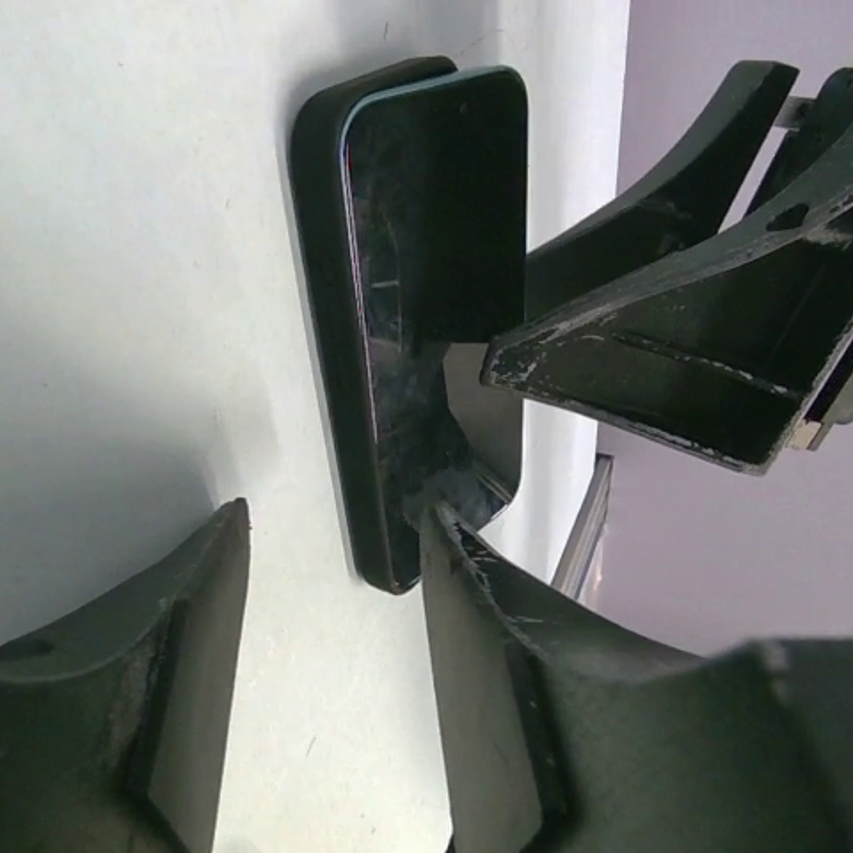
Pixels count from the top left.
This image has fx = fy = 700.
Distance, please: fingertips to the black phone case at [317, 137]. Measure in centimeters. Reply in plain English.
=> Around 8.2 cm, I'd say.
